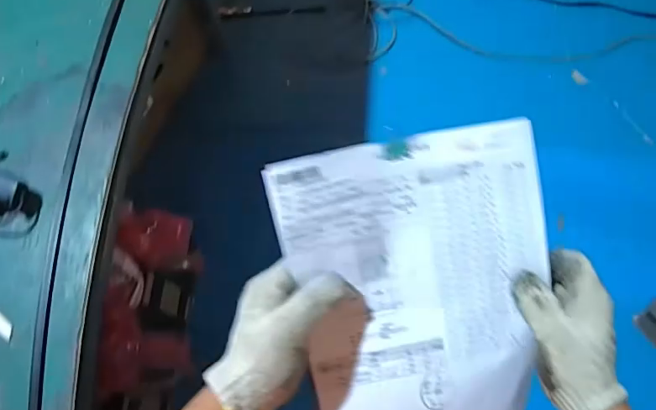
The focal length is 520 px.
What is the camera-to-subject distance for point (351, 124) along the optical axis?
156.5cm

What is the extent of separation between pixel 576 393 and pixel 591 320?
0.06 m

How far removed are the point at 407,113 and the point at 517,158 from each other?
116.7 centimetres

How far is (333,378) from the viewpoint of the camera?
1.357 ft

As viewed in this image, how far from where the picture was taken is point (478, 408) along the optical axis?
1.350ft

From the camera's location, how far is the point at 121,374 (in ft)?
3.20

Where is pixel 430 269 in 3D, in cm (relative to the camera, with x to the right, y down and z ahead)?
(8.3, 5.2, 41.1)

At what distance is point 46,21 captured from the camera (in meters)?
0.82

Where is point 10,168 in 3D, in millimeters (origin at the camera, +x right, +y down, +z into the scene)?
(-503, -71, 710)

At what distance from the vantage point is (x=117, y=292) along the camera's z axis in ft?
3.18

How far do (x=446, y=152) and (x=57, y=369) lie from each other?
55.9 cm

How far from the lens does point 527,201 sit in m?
0.39

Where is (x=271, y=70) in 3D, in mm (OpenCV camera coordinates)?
(-181, -434, 1612)

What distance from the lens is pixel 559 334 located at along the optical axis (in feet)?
1.19

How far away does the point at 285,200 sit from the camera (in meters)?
0.38
